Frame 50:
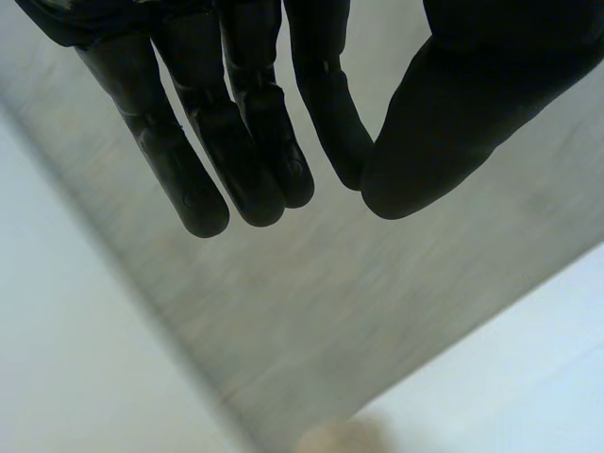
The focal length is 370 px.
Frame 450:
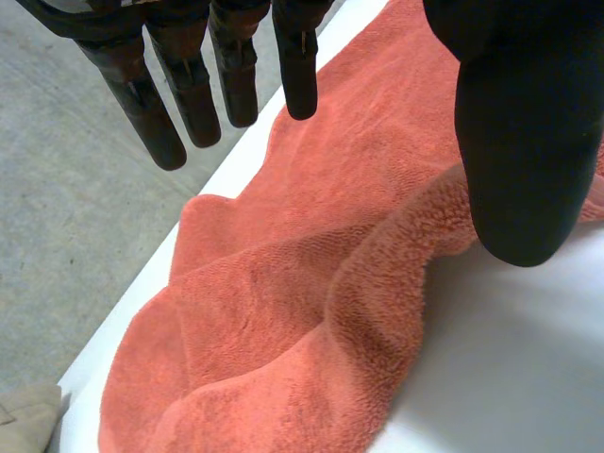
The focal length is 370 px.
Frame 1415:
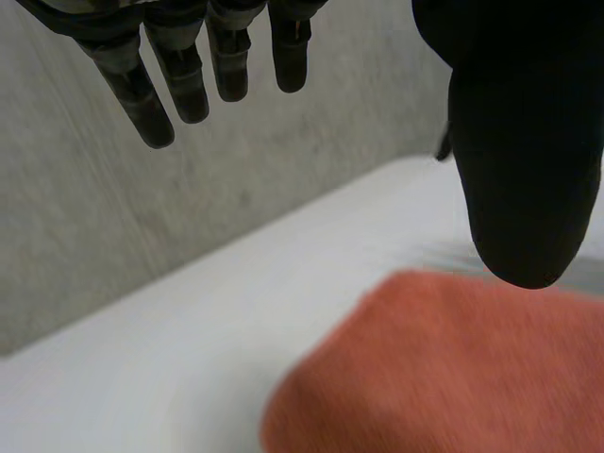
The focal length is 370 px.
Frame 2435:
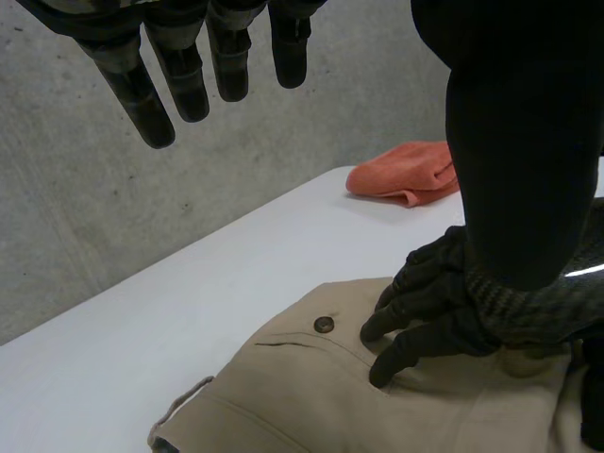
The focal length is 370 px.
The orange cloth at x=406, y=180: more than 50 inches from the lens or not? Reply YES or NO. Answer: NO.
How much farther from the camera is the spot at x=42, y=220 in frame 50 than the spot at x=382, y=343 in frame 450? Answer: 15.0 inches.
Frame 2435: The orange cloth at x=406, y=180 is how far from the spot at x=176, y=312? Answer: 15.7 inches.
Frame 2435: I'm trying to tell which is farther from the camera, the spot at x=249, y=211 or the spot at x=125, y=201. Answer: The spot at x=249, y=211.
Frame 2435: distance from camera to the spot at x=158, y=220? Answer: 28.2 inches.
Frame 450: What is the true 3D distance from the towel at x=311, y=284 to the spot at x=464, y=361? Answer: 3.8 inches.
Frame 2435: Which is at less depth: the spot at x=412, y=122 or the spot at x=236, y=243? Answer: The spot at x=236, y=243.
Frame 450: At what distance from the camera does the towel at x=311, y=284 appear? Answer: 8.8 inches.
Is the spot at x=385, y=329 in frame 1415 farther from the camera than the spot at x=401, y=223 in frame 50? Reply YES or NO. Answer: NO.
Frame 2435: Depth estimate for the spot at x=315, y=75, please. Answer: 37.1 inches.
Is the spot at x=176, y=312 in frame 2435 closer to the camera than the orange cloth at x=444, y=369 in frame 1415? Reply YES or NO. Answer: NO.
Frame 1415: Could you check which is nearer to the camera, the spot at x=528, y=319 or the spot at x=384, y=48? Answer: The spot at x=528, y=319.
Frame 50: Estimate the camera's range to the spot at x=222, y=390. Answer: 23.1 inches.
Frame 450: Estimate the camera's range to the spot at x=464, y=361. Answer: 5.9 inches.
